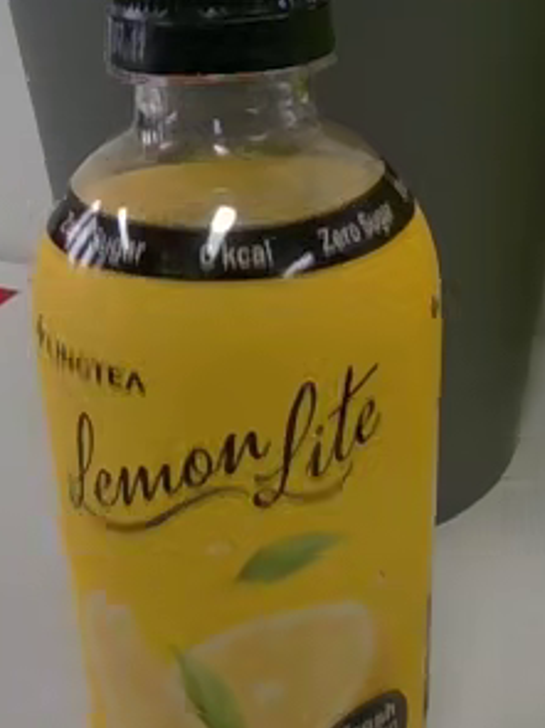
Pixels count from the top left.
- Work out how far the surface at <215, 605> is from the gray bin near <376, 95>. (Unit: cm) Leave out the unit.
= 15.1
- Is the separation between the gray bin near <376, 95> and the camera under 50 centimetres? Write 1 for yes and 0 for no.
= 1
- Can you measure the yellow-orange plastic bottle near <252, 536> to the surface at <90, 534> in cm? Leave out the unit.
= 2.6
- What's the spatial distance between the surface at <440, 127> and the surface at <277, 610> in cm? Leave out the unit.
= 15.7
